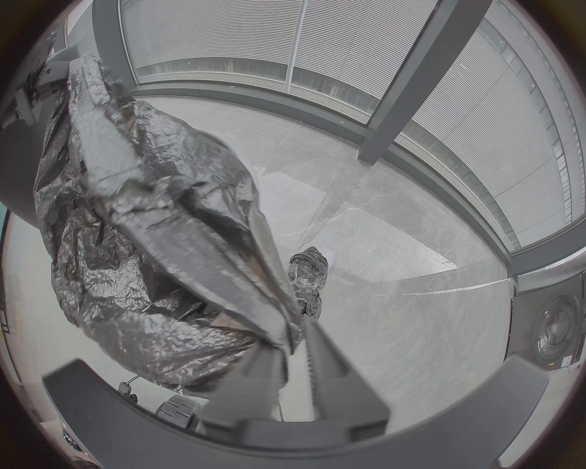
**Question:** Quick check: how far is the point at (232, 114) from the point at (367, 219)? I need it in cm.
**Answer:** 60.5 cm

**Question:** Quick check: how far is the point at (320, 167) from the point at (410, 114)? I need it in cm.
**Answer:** 30.3 cm

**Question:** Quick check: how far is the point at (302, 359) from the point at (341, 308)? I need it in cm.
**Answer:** 13.7 cm

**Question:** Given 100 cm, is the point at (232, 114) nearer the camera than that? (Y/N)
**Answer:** Y

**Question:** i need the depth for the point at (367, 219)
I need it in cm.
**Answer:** 41.4 cm

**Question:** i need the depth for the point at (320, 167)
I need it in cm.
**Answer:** 45.2 cm

